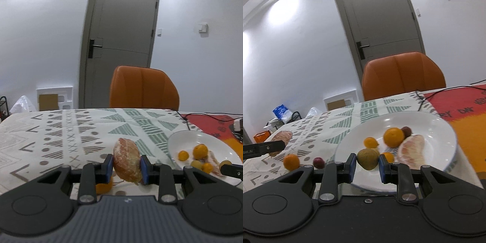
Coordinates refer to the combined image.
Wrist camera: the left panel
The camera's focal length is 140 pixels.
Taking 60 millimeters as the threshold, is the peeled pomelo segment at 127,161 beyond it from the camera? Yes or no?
Yes.
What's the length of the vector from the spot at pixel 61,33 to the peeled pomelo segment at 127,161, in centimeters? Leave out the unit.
163.5
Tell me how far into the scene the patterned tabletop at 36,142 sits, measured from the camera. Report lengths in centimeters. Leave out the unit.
28.4
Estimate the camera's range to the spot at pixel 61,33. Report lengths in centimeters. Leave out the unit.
121.5
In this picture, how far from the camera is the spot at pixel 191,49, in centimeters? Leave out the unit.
99.0
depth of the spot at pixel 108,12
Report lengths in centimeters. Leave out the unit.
124.6
